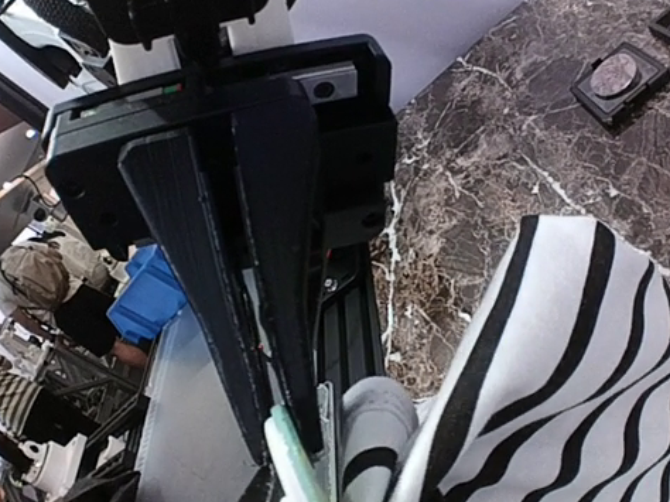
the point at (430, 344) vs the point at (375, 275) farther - The point at (375, 275)
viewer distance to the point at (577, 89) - 14.1 inches
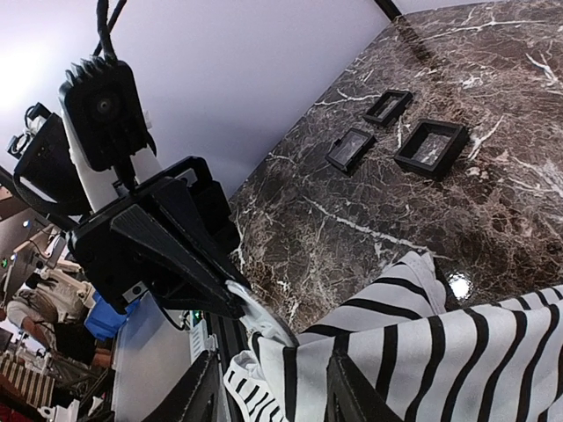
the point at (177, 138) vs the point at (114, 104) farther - The point at (177, 138)
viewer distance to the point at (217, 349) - 16.0 inches
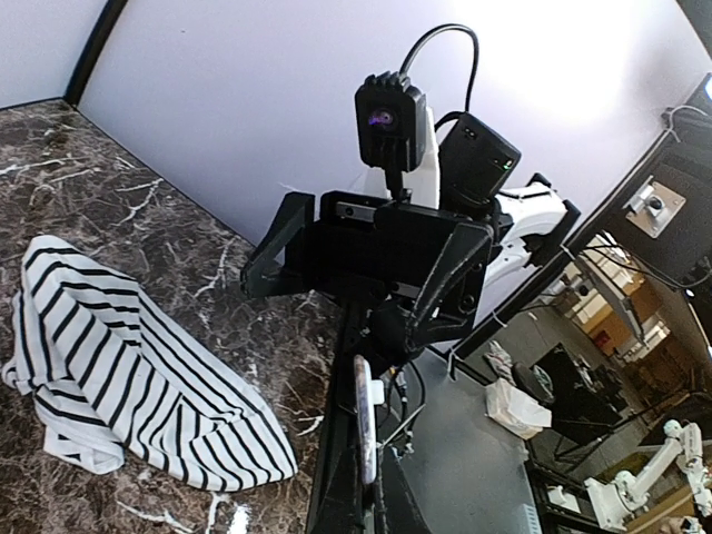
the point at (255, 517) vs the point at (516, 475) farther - The point at (516, 475)
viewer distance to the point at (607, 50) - 20.3 inches
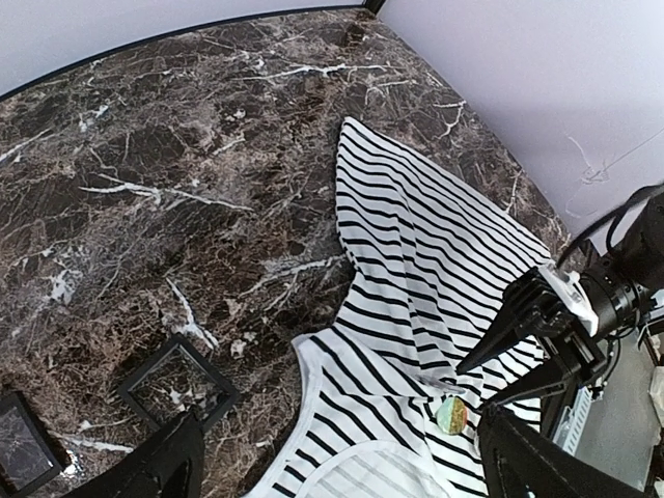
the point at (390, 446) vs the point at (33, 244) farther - The point at (390, 446)
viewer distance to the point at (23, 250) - 8.9 inches
